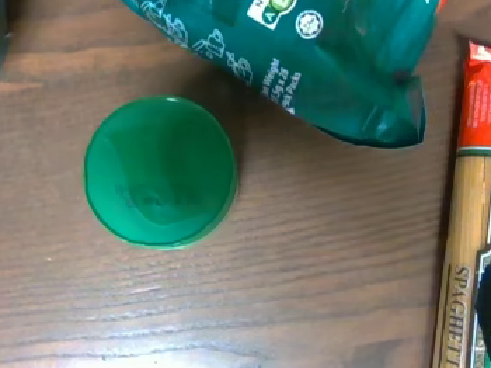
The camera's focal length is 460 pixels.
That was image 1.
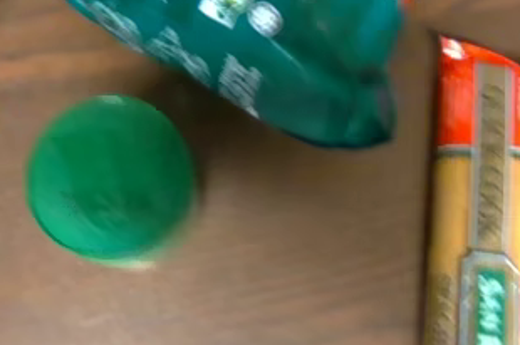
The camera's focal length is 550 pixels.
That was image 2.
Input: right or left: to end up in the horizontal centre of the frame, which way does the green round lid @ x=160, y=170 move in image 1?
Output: Right
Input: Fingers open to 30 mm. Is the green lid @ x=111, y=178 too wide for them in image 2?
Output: Yep
